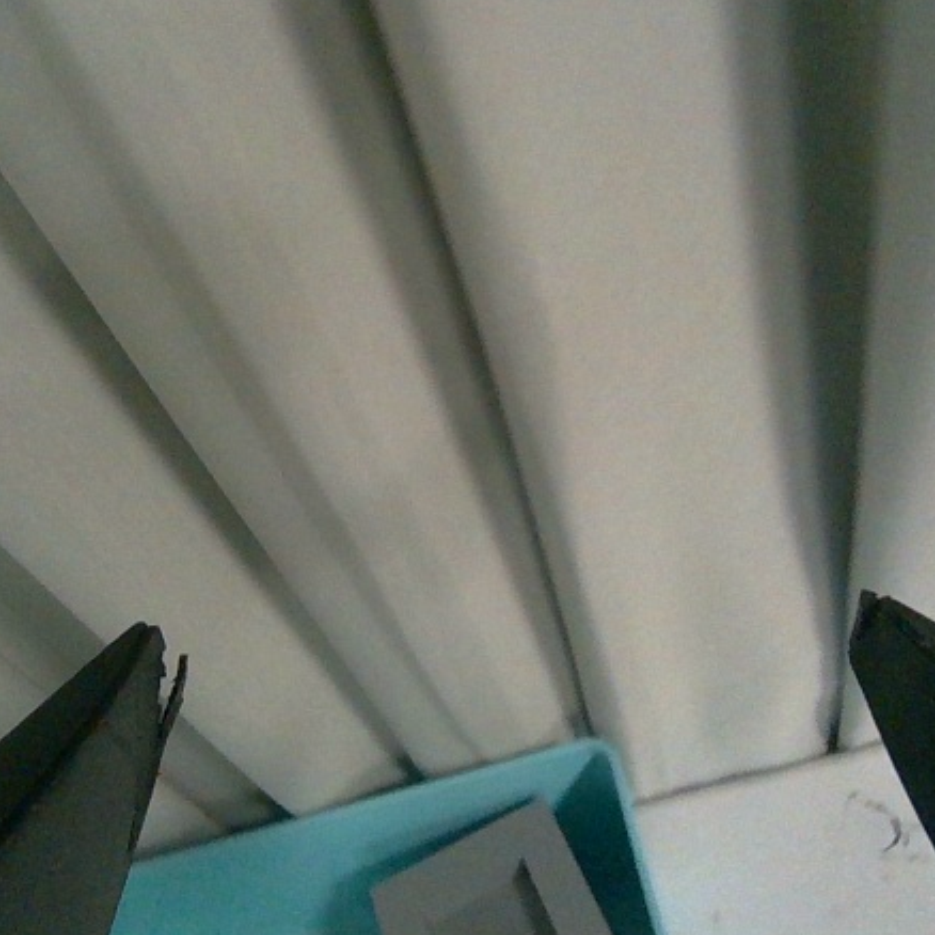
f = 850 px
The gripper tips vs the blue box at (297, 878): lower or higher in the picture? Higher.
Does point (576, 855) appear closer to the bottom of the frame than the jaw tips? Yes.
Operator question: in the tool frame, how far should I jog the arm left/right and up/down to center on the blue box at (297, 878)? Left: 2.4 in, down: 13.0 in.
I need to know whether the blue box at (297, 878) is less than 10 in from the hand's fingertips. No.
